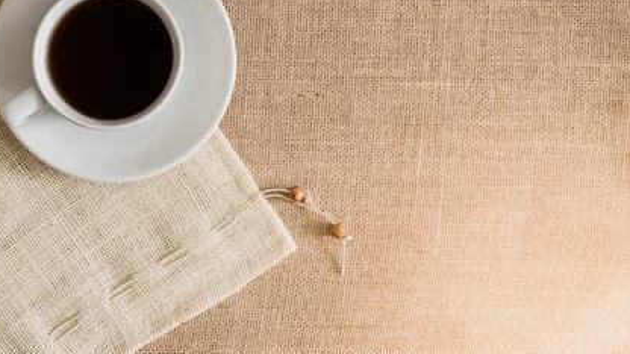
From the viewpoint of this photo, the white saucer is 70.7 centimeters away.
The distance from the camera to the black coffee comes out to 68.8 centimeters.
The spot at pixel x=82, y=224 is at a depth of 73.3 centimeters.
